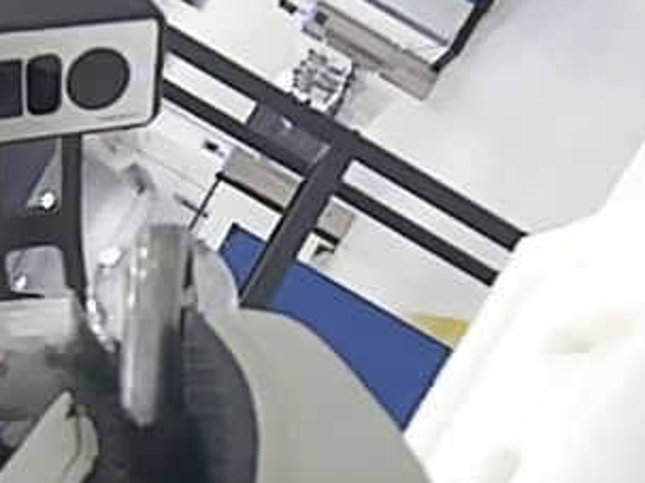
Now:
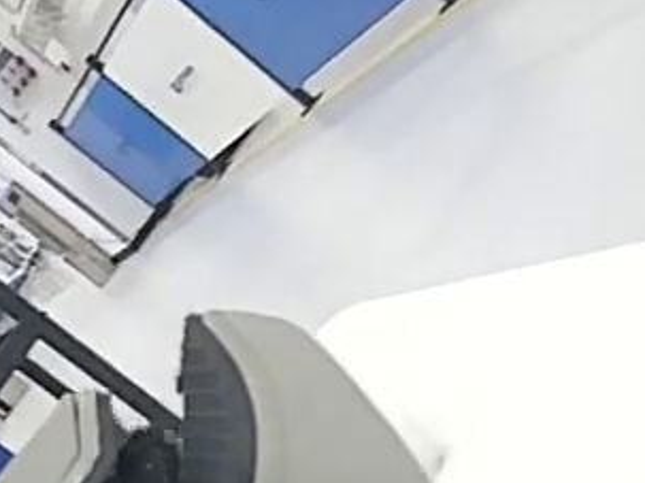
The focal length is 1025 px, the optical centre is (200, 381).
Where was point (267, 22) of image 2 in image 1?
out of view
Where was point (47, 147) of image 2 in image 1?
out of view
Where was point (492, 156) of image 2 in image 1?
out of view
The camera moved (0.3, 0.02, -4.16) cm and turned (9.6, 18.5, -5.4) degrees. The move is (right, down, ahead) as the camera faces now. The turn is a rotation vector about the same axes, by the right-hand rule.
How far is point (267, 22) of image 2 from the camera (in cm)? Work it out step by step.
Same point in image 1: out of view, so can't triangulate
Depth by eye ≈ 387.2 cm
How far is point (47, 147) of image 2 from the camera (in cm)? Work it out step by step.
Same point in image 1: out of view, so can't triangulate
Depth by eye ≈ 412.4 cm
